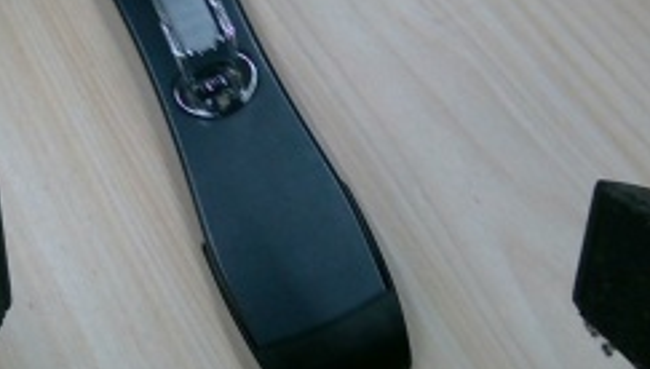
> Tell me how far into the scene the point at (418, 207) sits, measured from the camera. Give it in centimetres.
20.1
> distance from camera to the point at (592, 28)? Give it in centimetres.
21.9
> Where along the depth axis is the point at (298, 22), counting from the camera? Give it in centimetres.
21.3
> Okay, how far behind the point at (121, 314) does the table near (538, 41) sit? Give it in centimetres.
3.1
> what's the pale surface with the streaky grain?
a wooden table top
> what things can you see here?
a long dark object with a shiny ring, a wooden surface, gripper fingers
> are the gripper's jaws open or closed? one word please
open
